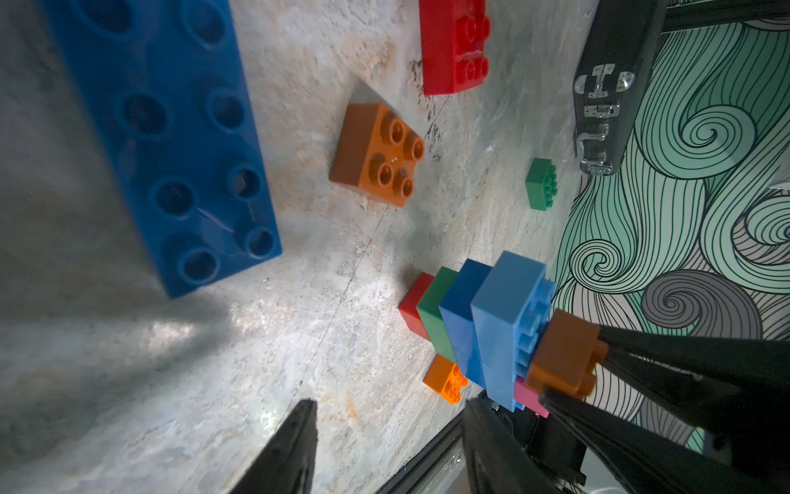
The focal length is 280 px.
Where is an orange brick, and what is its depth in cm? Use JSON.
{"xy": [379, 153], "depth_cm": 11.3}
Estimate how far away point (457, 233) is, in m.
0.233
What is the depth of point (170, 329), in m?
0.090
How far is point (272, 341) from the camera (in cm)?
12.0
